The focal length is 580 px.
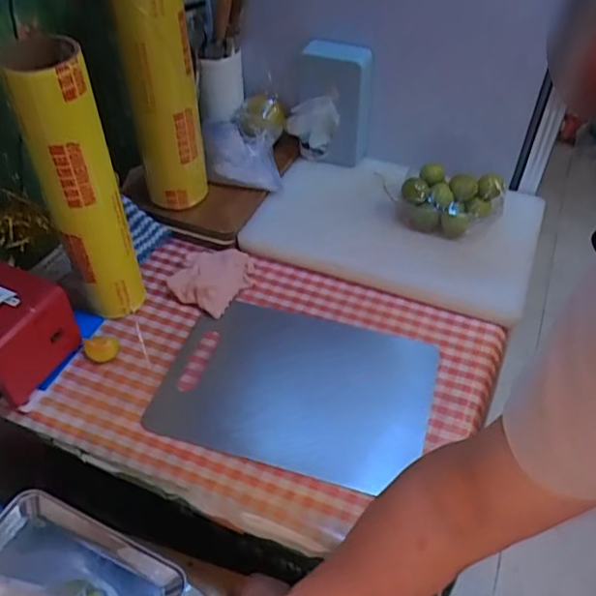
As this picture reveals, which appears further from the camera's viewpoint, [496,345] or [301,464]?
[496,345]

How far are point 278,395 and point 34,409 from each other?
0.311 metres

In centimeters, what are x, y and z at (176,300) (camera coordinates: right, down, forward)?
(-18.3, 0.4, 87.7)

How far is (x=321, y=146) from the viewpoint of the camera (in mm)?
1054

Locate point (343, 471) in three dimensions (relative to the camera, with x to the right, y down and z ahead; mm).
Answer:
(54, 206, 691)

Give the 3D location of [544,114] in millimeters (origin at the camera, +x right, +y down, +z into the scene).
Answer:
(392, -292, 929)

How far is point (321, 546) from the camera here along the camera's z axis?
0.629 metres

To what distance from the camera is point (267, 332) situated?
842mm

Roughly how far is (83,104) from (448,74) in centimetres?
69.5

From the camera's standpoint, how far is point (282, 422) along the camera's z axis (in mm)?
730

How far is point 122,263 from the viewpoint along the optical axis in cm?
81.9

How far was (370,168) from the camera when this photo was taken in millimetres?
1080

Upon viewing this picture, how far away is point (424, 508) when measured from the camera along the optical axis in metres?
0.465

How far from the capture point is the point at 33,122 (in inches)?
24.86

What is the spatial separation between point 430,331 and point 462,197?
23.5 centimetres

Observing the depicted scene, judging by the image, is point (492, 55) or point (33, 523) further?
point (492, 55)

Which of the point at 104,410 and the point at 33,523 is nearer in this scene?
the point at 33,523

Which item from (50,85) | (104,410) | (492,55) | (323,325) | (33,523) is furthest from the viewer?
(492,55)

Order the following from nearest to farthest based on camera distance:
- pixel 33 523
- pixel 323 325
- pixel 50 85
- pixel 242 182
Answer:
pixel 50 85
pixel 33 523
pixel 323 325
pixel 242 182

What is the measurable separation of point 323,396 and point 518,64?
32.00 inches

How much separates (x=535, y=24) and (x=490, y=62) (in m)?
0.131

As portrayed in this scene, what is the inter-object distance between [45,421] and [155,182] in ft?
1.481

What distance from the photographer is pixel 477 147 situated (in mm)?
1195
